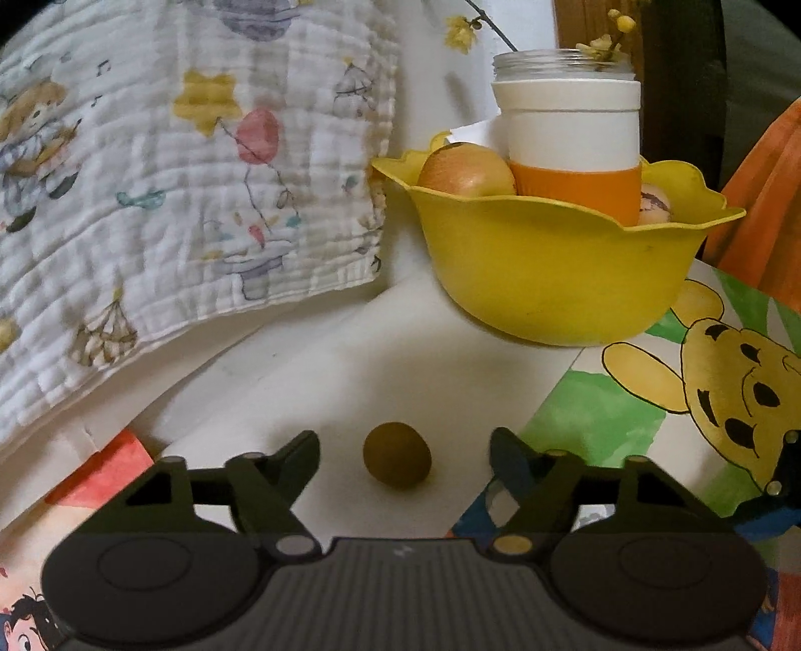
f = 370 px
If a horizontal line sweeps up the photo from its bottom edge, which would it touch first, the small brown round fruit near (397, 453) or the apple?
the small brown round fruit
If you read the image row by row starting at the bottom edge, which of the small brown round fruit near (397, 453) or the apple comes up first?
the small brown round fruit
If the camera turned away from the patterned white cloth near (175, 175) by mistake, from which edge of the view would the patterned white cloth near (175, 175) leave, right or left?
left
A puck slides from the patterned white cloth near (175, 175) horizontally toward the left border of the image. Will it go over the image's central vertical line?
no
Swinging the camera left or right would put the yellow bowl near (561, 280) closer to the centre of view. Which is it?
right
